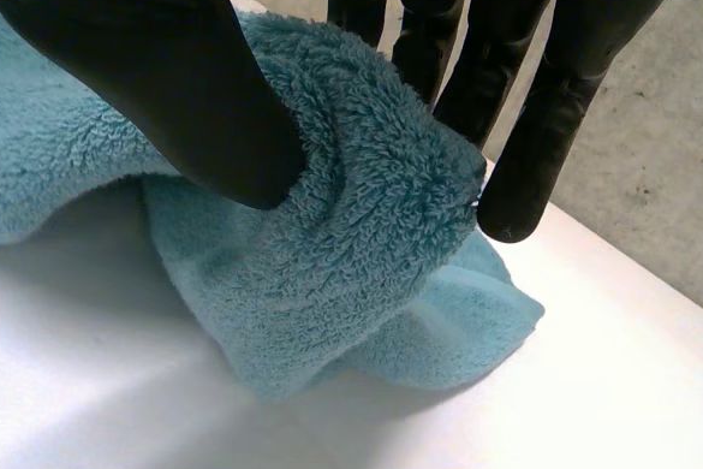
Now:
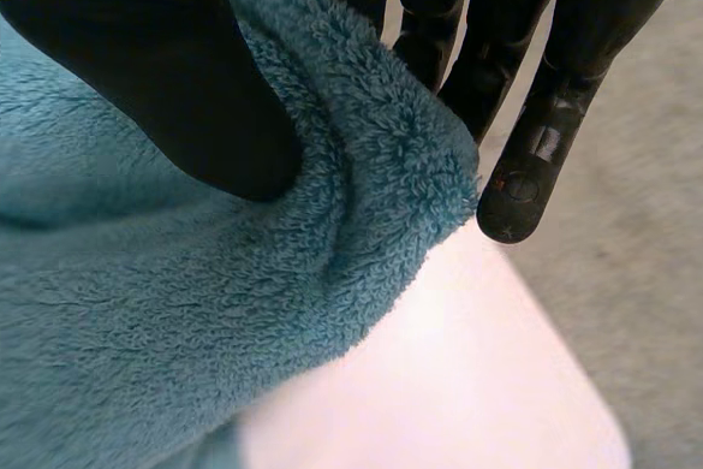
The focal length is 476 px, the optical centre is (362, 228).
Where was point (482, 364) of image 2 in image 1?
out of view
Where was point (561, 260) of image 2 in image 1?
out of view
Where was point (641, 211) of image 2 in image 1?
out of view
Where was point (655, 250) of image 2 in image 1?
out of view
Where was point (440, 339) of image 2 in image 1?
out of view
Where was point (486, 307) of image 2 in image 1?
out of view
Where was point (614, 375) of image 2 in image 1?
out of view
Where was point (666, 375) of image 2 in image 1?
out of view
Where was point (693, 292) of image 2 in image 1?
out of view
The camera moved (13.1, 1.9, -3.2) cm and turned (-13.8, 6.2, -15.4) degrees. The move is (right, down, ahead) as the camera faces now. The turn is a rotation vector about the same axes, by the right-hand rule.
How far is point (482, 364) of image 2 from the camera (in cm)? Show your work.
In image 1: out of view, so can't triangulate
Depth by eye ≈ 49.4 cm
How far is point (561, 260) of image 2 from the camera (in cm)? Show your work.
In image 1: out of view, so can't triangulate
Depth by eye ≈ 62.0 cm
